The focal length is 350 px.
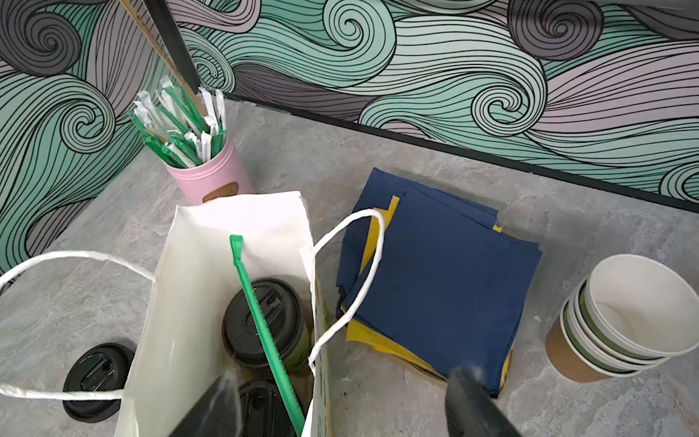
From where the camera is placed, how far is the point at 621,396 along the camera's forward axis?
1.443 feet

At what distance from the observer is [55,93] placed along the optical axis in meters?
0.600

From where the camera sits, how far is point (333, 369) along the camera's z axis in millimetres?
477

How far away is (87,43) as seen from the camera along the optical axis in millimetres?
622

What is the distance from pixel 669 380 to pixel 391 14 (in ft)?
1.979

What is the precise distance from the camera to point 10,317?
1.804ft

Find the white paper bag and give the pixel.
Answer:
[195, 274]

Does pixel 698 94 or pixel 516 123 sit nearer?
pixel 698 94

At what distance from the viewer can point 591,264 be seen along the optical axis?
1.743 feet

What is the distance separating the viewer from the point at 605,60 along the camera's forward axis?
49.3 cm

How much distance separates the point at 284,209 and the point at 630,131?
56.9cm

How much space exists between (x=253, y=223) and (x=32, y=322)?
488 mm

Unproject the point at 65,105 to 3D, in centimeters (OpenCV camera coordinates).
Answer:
(-53.0, -19.7, 62.2)

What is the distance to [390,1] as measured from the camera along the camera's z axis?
546 millimetres

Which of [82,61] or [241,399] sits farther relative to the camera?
[82,61]

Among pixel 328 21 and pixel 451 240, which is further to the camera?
pixel 328 21

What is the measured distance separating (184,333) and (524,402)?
1.304 feet

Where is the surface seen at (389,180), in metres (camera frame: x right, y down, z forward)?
(0.062, -0.057, 0.539)

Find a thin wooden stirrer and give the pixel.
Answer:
(131,11)

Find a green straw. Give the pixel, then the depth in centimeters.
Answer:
(263, 333), 32.1 centimeters
